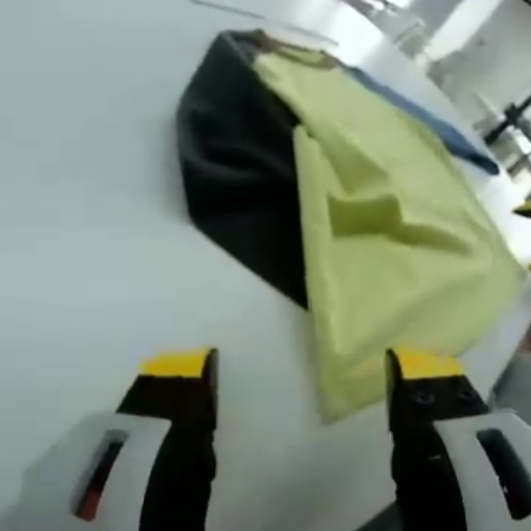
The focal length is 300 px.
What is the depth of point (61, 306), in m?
0.100
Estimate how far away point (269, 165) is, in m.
0.191
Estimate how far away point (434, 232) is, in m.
0.252
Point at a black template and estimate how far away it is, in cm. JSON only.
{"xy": [238, 167], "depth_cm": 18.5}
